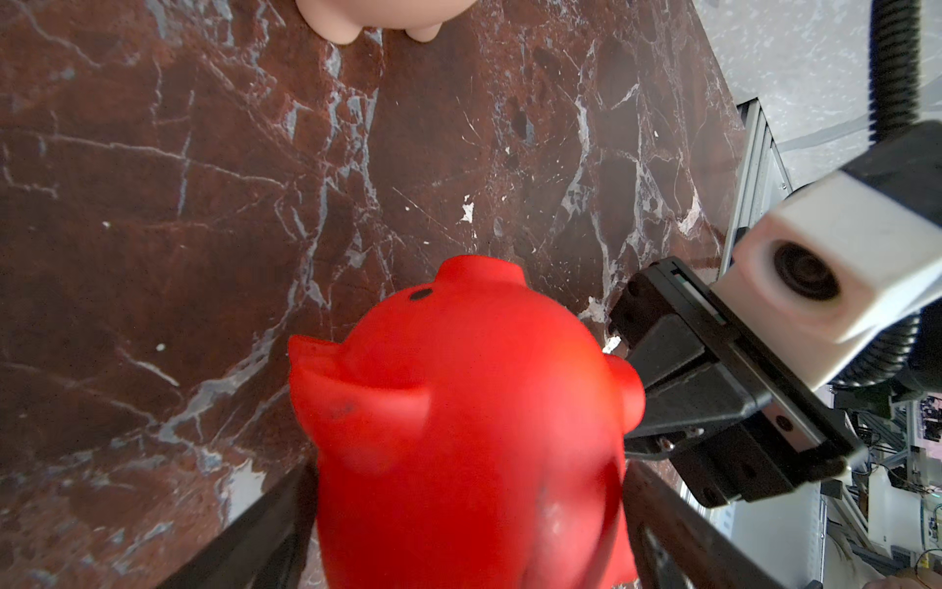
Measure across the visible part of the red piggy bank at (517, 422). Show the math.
Actual size ≈ 9.6 cm
Opposite edges: (300, 422), (639, 422)
Size in pixels = 639 - 300 = 339 px
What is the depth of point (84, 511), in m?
0.10
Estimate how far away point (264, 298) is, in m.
0.13
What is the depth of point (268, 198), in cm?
13.5
